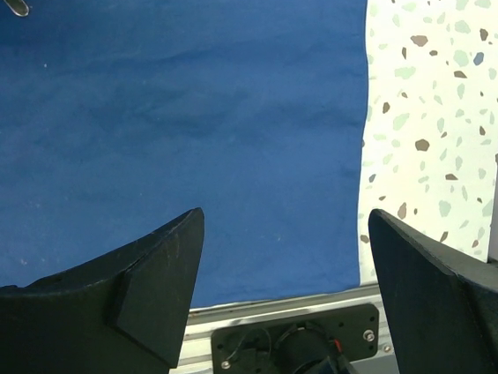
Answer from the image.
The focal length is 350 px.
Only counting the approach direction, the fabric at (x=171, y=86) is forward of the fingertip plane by 0.178m.
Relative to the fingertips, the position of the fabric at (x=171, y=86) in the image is higher.
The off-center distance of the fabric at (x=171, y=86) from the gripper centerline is 0.105m to the left.
